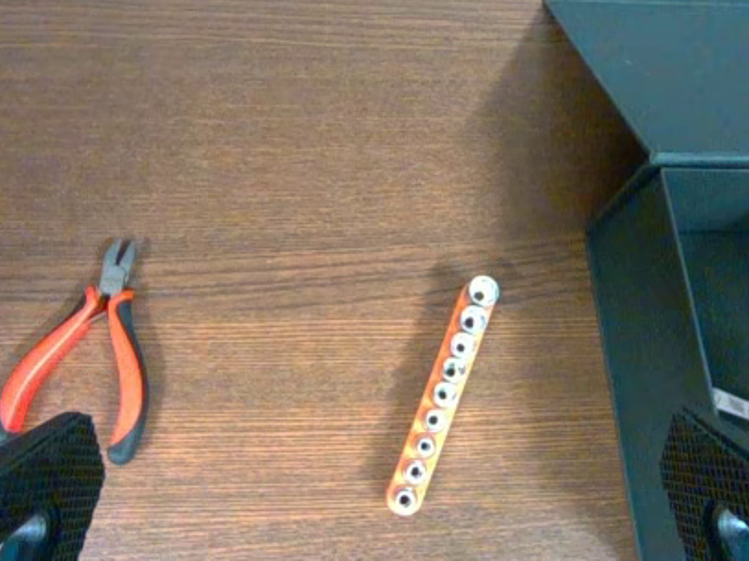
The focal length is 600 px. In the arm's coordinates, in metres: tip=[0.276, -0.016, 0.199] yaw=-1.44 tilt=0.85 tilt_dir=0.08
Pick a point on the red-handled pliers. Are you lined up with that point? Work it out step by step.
Red-handled pliers: pixel (109, 300)
Going straight down, the gripper lands at: (358, 467)
Offset right in the picture ≈ -0.128 m
Offset up in the picture ≈ 0.076 m
Picture right, in the arm's axes = (cos(yaw), sin(yaw)) = (cos(-1.44), sin(-1.44)) = (0.130, -0.991)
Picture up, in the arm's axes = (-sin(yaw), cos(yaw)) = (0.991, 0.130)
Move = offset right * picture right + offset up * picture up = -0.128 * (0.130, -0.991) + 0.076 * (0.991, 0.130) = (0.059, 0.137) m
New position = tip + move = (0.276, -0.016) + (0.059, 0.137) = (0.335, 0.121) m
Distance to move = sqrt(0.059^2 + 0.137^2) = 0.149 m
Lined up (within 0.02 m)? 0.149 >= 0.02, so no
